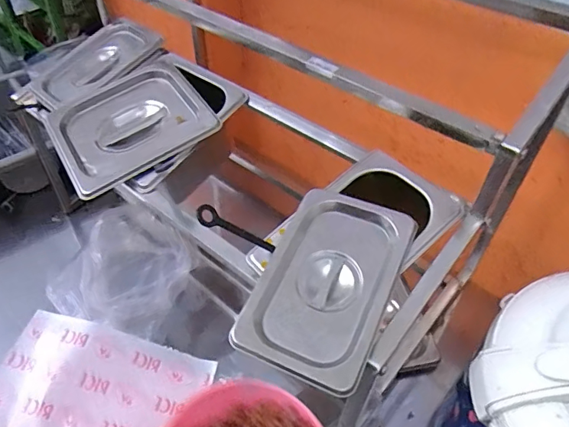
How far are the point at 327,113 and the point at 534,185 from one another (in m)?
0.368

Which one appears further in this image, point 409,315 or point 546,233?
point 546,233

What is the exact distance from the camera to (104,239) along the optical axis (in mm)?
678

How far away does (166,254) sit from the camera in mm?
705

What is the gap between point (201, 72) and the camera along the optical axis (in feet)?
1.934

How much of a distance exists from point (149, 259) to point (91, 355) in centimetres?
18.5

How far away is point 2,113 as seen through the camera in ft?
2.849

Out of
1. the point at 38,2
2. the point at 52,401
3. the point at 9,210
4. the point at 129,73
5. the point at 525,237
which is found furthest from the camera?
the point at 38,2

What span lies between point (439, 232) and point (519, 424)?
0.525ft

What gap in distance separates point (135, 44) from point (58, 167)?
27.1cm

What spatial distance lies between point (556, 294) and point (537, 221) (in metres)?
0.274

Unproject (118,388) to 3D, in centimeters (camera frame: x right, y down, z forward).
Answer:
(-20.0, 21.1, 55.1)

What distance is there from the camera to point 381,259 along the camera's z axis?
0.409 metres

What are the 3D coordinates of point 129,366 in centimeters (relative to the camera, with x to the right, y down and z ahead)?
(-19.2, 19.0, 56.6)

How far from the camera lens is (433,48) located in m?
0.732

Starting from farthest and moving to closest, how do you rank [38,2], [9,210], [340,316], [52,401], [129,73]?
1. [38,2]
2. [9,210]
3. [129,73]
4. [52,401]
5. [340,316]

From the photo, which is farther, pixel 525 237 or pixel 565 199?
pixel 525 237

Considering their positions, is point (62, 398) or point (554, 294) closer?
point (554, 294)

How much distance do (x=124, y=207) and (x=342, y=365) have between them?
44.6 centimetres

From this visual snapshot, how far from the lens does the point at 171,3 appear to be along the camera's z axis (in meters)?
0.569

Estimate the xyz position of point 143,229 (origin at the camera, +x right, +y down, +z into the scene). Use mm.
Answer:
(-216, 25, 701)

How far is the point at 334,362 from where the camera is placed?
0.363 m

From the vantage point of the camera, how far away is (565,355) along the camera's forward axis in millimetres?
353
